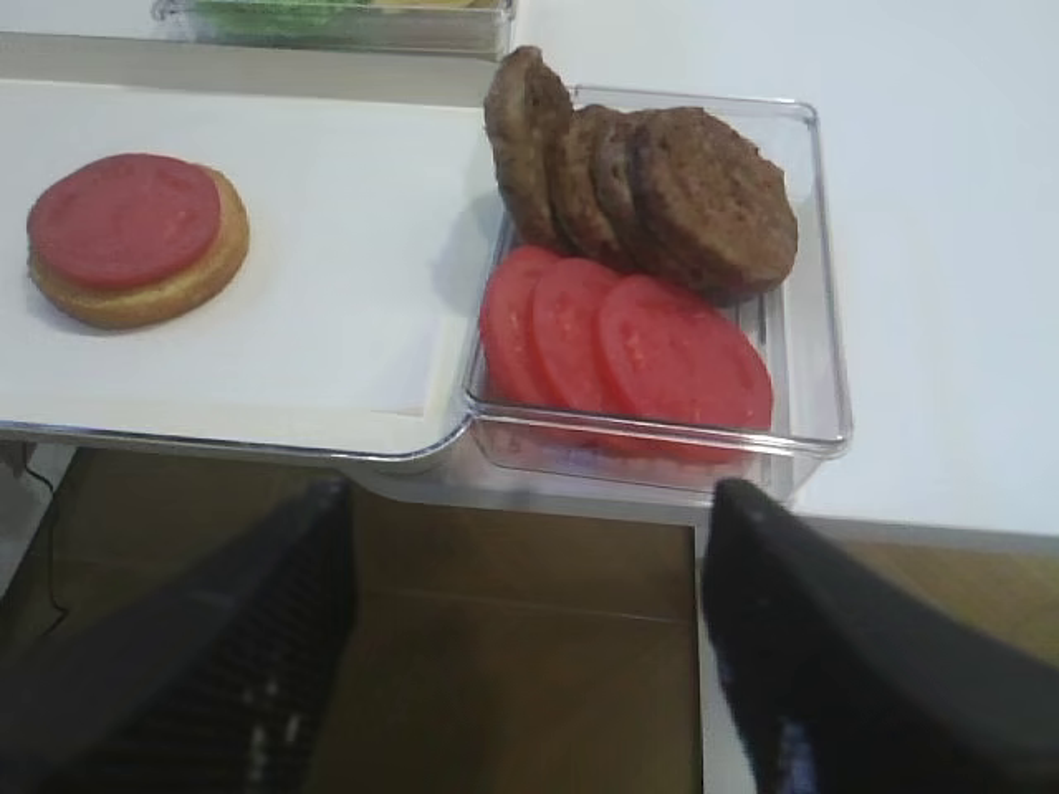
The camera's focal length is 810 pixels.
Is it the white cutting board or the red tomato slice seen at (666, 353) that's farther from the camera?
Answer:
white cutting board
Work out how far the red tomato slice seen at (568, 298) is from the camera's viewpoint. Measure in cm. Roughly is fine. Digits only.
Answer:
31
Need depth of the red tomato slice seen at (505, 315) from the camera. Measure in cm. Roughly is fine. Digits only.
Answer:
29
